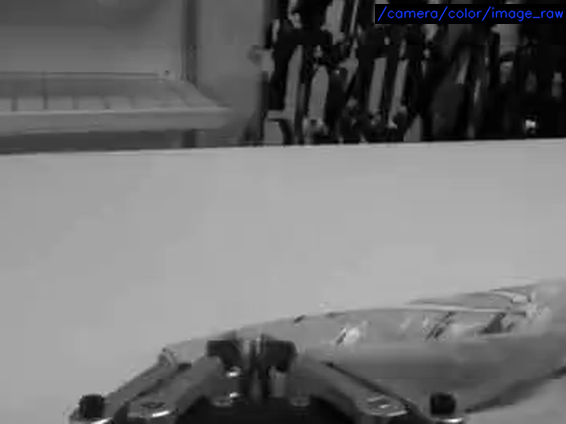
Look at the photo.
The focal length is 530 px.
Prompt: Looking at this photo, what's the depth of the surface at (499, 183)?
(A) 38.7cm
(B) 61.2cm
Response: (B) 61.2cm

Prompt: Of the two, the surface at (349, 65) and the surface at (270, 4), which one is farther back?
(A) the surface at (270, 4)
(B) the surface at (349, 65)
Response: (B) the surface at (349, 65)

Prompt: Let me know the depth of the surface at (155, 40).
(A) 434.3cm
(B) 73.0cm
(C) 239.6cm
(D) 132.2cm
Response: (D) 132.2cm

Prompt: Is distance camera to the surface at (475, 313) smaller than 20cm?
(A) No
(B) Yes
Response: (A) No

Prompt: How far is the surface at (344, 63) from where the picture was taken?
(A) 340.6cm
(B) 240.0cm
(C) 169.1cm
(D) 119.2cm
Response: (D) 119.2cm

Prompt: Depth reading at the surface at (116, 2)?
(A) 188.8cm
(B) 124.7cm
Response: (B) 124.7cm

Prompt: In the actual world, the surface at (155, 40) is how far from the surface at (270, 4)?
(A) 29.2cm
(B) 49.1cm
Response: (B) 49.1cm

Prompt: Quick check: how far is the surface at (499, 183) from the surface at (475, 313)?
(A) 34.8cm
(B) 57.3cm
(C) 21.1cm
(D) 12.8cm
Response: (A) 34.8cm

